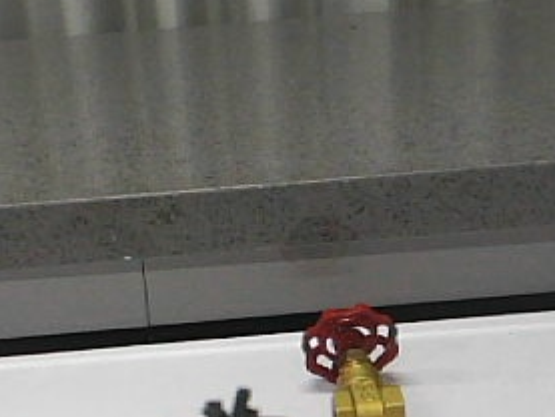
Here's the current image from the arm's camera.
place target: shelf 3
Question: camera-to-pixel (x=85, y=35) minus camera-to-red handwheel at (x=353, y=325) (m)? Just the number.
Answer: 0.62

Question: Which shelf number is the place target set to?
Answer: shelf 3

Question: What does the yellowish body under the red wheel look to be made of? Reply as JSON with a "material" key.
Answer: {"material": "brass"}

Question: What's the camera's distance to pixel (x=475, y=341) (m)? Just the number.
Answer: 0.57

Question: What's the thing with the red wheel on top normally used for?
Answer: It's a valve, used to open, close or throttle flow through a pipe.

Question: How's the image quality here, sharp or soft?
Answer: It's a bit soft and low-res, with fine detail smeared.

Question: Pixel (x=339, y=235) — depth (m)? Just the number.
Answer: 0.58

